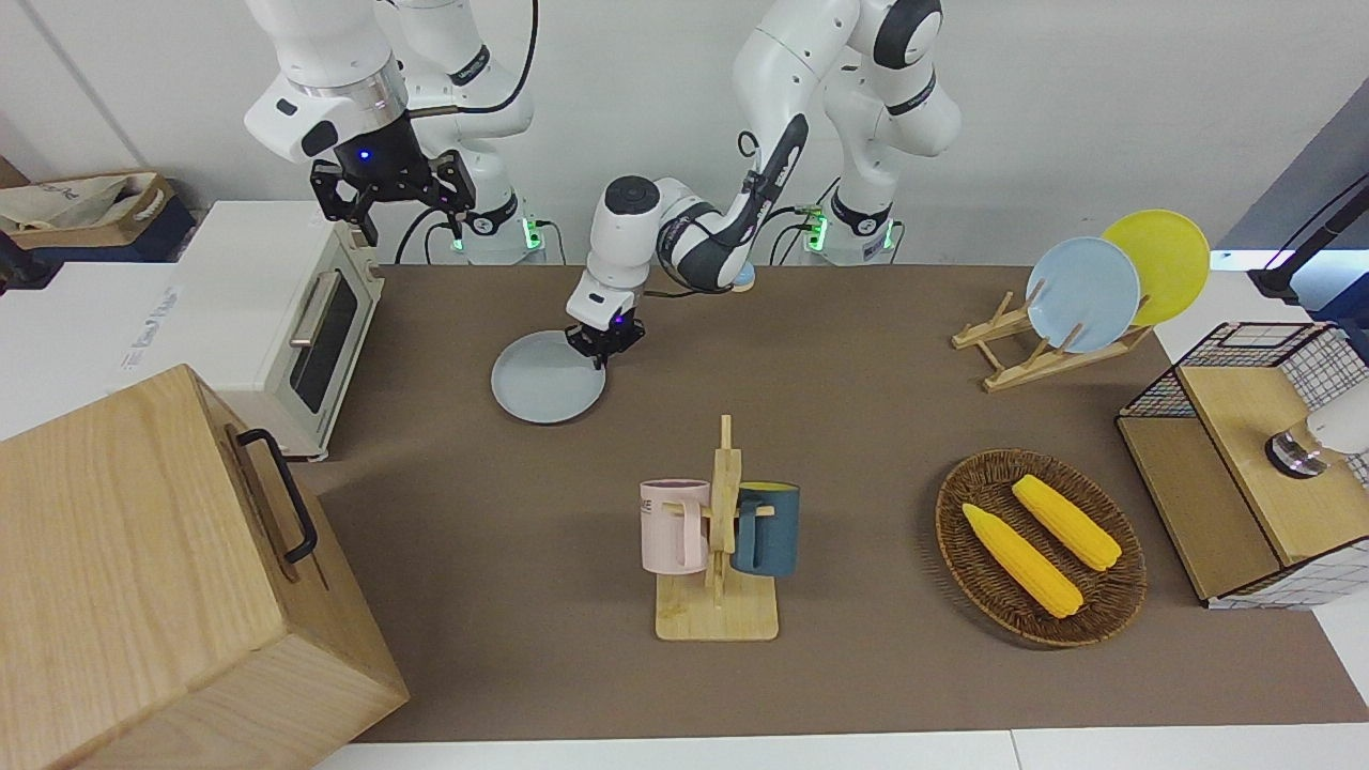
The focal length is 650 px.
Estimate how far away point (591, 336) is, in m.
1.02
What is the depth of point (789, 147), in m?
0.83
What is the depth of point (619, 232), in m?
0.83
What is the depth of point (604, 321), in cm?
89.7
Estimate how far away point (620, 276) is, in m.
0.89
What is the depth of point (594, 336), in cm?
102.2
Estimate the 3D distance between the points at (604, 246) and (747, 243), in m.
0.19
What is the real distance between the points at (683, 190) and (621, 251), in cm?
13.3
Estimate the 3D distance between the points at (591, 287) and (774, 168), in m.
0.29
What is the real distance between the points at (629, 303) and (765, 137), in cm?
28.5
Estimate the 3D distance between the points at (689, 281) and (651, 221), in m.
0.10
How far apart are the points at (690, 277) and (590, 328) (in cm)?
20.4
